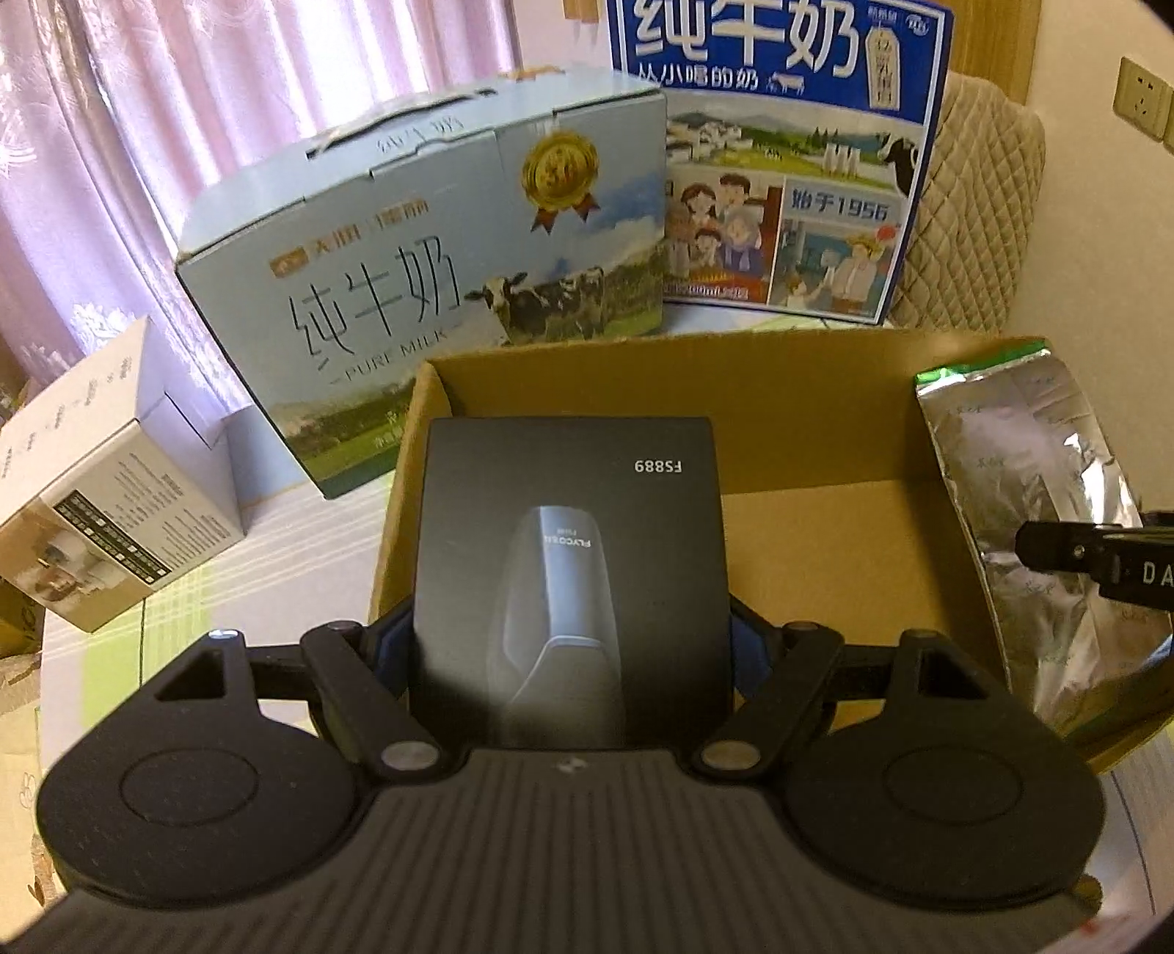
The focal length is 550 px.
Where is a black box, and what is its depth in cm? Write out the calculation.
Location: (572, 594)
Endpoints: (415, 582), (727, 584)
Size in pixels = √((727 − 415)² + (584 − 582)²) = 312 px
True size ≈ 7.6 cm
Distance = focal length × true size ÷ size in pixels = 550 × 7.6 ÷ 312 = 13.4 cm
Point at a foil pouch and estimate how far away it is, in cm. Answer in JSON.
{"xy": [1021, 448], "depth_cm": 18.6}
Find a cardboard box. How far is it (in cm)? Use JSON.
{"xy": [486, 213], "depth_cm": 26.3}
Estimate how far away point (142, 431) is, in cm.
24.1
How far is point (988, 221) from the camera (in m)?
0.495
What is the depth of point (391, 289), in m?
0.267
